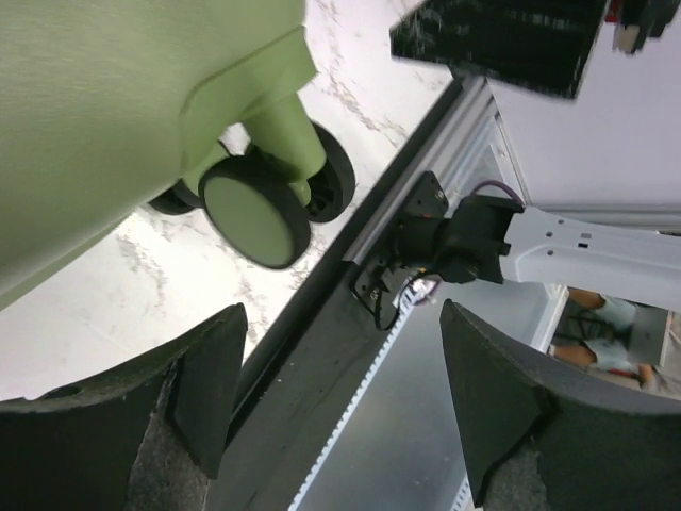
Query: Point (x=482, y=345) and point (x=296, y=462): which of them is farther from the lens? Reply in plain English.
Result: The farther one is point (x=296, y=462).
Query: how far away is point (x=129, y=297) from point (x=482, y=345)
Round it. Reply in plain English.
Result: Somewhere around 29 centimetres.
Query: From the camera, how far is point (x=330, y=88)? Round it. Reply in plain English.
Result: About 43 centimetres.
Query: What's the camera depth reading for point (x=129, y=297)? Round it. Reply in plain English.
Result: 31 centimetres.
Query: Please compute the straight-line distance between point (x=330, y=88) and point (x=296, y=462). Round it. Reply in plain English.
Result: Looks like 39 centimetres.
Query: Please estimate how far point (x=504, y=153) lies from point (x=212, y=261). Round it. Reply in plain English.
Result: Estimated: 54 centimetres.
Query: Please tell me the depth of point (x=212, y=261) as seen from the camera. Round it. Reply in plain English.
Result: Estimated at 36 centimetres.
